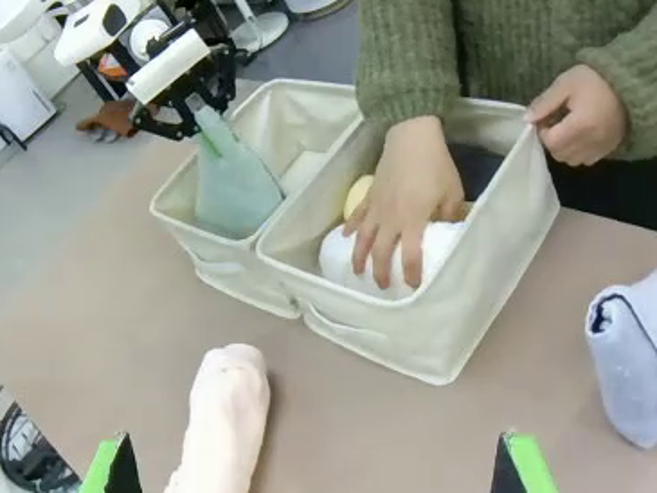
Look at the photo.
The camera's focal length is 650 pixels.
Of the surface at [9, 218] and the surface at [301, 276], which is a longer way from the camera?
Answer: The surface at [9, 218].
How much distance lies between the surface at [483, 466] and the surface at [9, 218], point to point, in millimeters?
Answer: 3394 mm.
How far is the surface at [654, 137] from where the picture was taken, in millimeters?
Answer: 573 mm.
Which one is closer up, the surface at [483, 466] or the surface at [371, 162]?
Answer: The surface at [483, 466].
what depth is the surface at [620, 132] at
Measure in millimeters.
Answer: 585 mm.
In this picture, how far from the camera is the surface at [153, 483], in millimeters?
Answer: 720 mm.
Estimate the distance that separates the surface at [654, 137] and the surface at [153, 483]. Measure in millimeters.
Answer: 664 mm.
